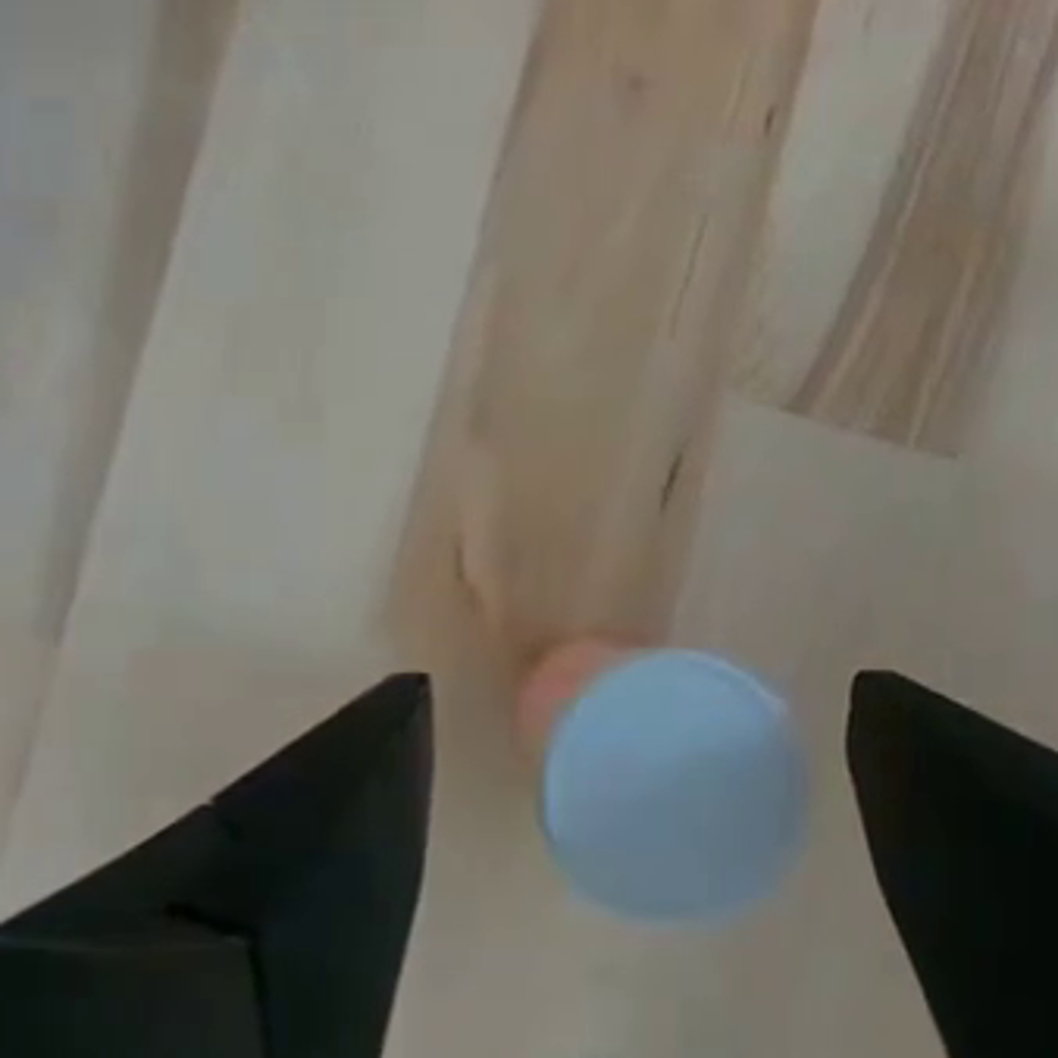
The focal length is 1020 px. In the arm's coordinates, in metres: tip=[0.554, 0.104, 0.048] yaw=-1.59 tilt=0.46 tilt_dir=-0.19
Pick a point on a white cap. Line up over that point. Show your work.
White cap: pixel (677, 768)
Spot straight below the gripper: (666, 723)
Offset right in the image ~ 0.000 m
Offset up in the image ~ -0.004 m
Image right, in the arm's axes = (cos(yaw), sin(yaw)) = (cos(-1.59), sin(-1.59)) = (-0.019, -1.000)
Image up, in the arm's axes = (-sin(yaw), cos(yaw)) = (1.000, -0.019)
Move = offset right * image right + offset up * image up = 0.000 * (-0.019, -1.000) + (-0.004) * (1.000, -0.019) = (-0.004, 0.000) m
Goal = tip + move = (0.554, 0.104) + (-0.004, 0.000) = (0.550, 0.104) m
Distance to move = sqrt((-0.004)**2 + 0.000**2) = 0.004 m
Already lined up (within 0.02 m)? 0.004 < 0.02, so yes
